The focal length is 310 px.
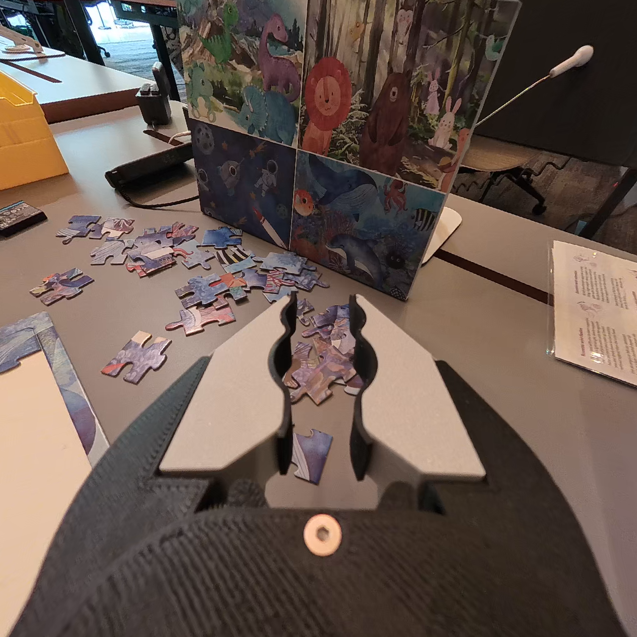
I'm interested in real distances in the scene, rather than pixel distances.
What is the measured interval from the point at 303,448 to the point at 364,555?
0.177 metres

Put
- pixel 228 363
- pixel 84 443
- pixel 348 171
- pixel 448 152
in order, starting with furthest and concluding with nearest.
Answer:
1. pixel 348 171
2. pixel 448 152
3. pixel 84 443
4. pixel 228 363

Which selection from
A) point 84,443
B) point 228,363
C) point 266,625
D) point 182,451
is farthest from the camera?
point 84,443

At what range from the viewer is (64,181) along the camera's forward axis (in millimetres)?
471

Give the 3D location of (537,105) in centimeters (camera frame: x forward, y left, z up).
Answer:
(22.4, -16.2, 15.6)

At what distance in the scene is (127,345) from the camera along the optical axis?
0.885 ft

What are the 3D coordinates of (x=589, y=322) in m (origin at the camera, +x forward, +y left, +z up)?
(0.303, -0.275, -0.005)

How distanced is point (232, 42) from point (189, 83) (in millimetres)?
75

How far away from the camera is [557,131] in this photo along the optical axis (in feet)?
0.734

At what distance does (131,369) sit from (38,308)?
13.2 centimetres

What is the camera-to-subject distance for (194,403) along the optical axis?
7.8 centimetres

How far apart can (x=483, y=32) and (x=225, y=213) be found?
30.6 cm

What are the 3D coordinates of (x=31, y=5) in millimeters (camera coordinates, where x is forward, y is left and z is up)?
(2992, 2695, 2931)

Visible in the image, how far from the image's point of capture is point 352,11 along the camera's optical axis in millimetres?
226

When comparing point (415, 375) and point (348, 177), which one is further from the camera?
point (348, 177)

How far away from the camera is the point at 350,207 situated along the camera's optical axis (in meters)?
0.302

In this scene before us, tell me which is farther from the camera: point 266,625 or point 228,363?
point 228,363

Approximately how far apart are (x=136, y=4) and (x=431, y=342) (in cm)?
327.5

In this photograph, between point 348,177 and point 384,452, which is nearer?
point 384,452

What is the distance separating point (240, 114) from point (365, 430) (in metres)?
0.351

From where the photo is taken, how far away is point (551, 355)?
0.901 ft

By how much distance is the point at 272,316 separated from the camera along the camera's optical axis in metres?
0.114

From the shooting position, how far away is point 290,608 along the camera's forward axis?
0.042 m
